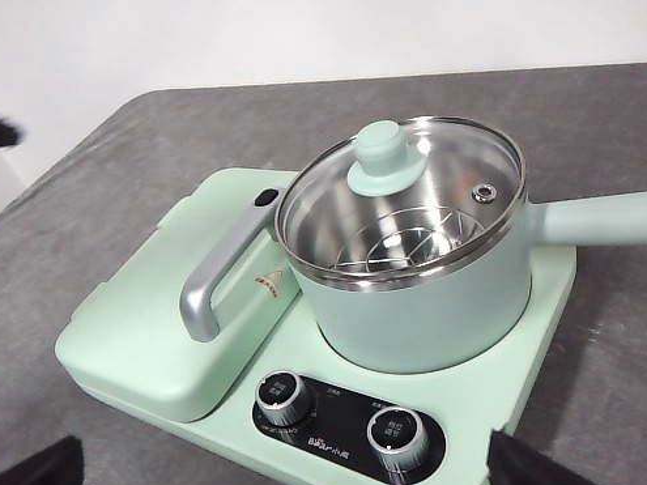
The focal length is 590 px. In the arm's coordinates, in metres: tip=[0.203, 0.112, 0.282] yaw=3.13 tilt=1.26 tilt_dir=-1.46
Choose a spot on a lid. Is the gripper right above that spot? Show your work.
Lid: pixel (407, 201)
Going straight down, the gripper lands: below the picture
Gap right in the picture ≈ 0.040 m
Gap up in the picture ≈ 0.241 m
Picture right, in the arm's axes = (cos(yaw), sin(yaw)) = (cos(3.13), sin(3.13)) = (-1.000, 0.012)
Picture up, in the arm's axes = (-sin(yaw), cos(yaw)) = (-0.012, -1.000)
Move = gap right * picture right + gap up * picture up = 0.040 * (-1.000, 0.012) + 0.241 * (-0.012, -1.000) = (-0.043, -0.241) m
Target = tip + move = (0.203, 0.112) + (-0.043, -0.241) = (0.160, -0.129) m
Length of the move = sqrt((-0.043)^2 + (-0.241)^2) = 0.245 m
Lined up (within 0.02 m)? 0.245 >= 0.02, so no
